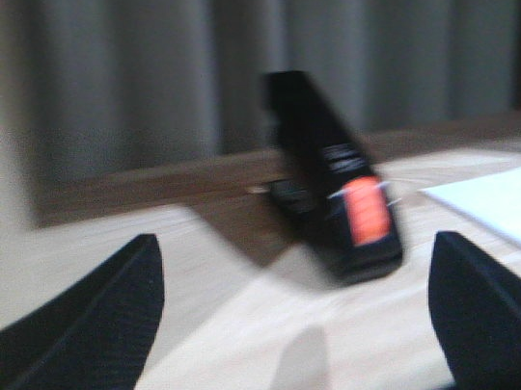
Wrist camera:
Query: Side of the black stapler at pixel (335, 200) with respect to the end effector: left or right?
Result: Right.
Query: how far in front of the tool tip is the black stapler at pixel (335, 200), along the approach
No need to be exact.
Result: 11 cm.
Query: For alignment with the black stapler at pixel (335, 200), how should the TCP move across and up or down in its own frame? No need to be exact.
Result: Right 2 cm / down 4 cm.
